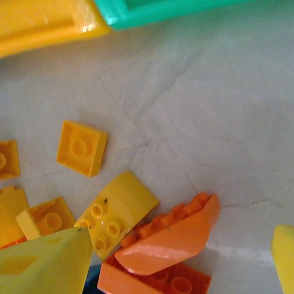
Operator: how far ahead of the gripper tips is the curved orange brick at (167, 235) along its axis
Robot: The curved orange brick at (167, 235): 2.6 centimeters.
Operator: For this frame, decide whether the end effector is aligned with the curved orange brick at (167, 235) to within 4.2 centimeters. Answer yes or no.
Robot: yes
